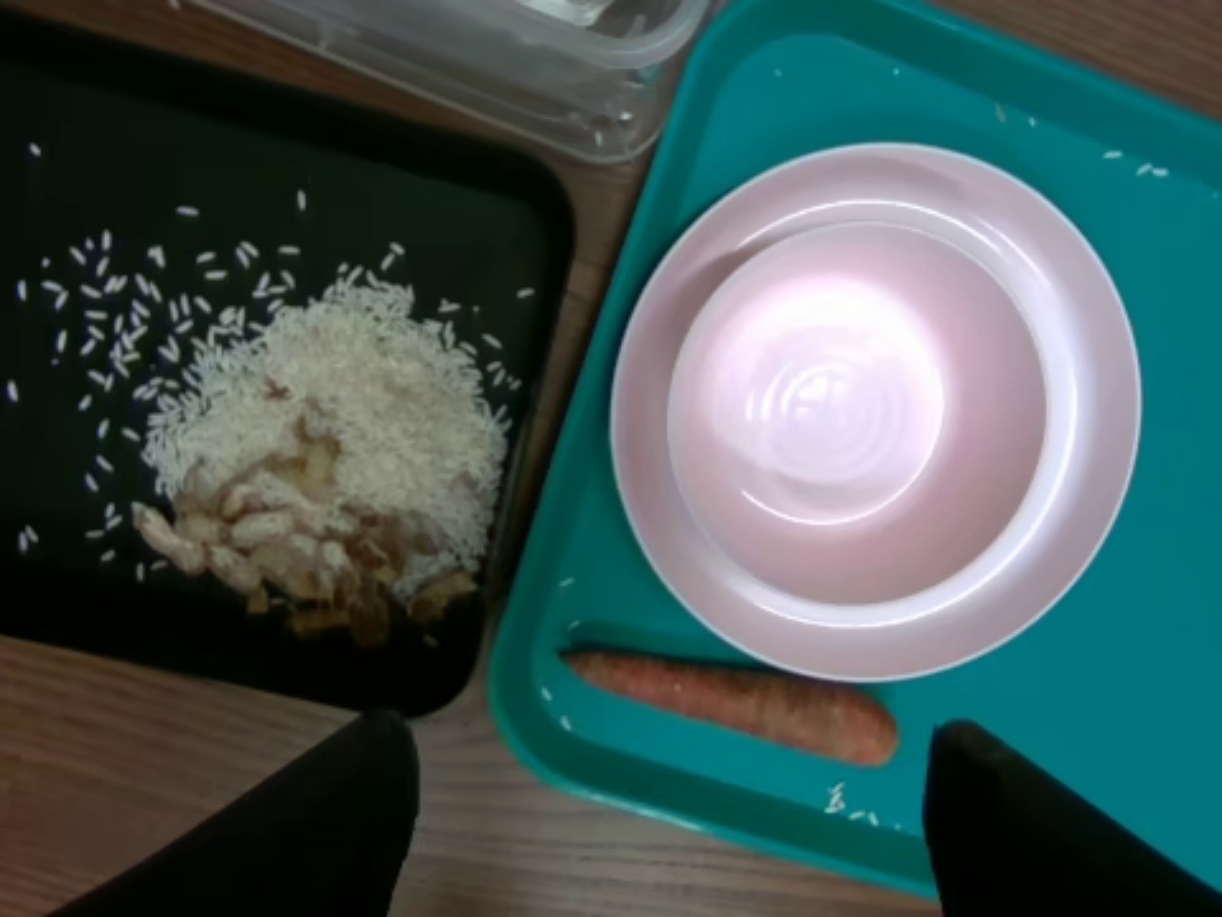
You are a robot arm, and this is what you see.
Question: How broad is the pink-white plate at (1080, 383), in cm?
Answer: ~18.7 cm

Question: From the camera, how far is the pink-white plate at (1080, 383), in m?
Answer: ~0.297 m

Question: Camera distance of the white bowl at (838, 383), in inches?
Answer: ~11.6 in

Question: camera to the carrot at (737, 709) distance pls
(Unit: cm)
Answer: ~29.7 cm

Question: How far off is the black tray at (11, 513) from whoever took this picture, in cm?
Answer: ~29.0 cm

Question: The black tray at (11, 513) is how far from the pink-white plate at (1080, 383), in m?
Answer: ~0.384 m

